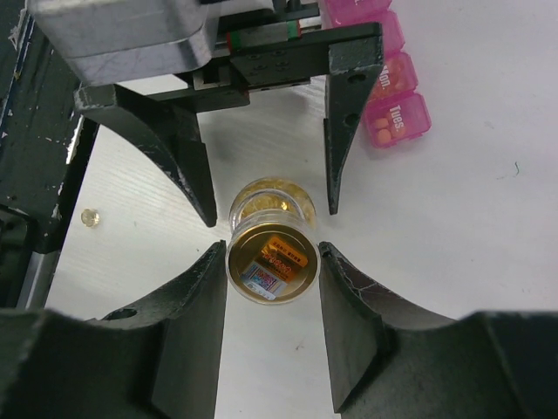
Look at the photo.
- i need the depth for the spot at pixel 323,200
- The camera is 25.5 cm from the spot at pixel 323,200.
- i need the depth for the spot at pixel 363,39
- The camera is 13.0 cm from the spot at pixel 363,39.
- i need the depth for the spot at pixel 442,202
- The camera is 24.9 cm from the spot at pixel 442,202.
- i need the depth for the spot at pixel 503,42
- The camera is 23.8 cm from the spot at pixel 503,42.
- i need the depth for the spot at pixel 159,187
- The camera is 26.4 cm from the spot at pixel 159,187.
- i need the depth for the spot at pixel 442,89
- The camera is 24.3 cm from the spot at pixel 442,89.
